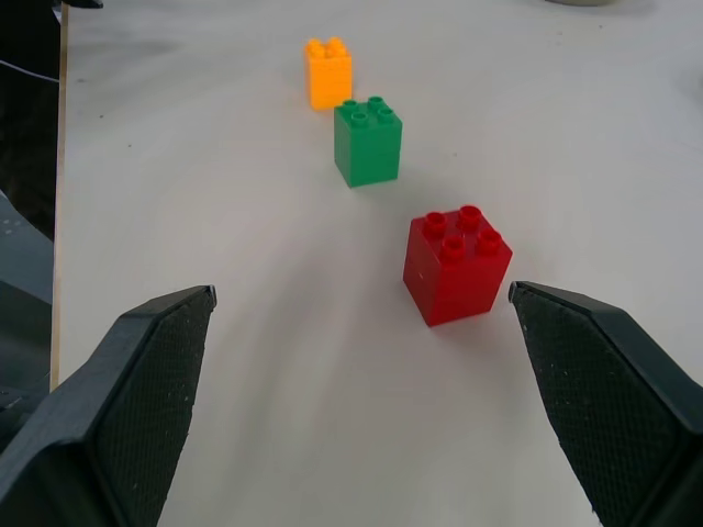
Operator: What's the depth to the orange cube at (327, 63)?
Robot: 30.9 centimetres
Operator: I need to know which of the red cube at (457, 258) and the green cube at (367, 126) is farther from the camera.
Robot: the green cube
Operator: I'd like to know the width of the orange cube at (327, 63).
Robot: 3.3 centimetres
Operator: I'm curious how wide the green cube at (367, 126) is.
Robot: 4.1 centimetres
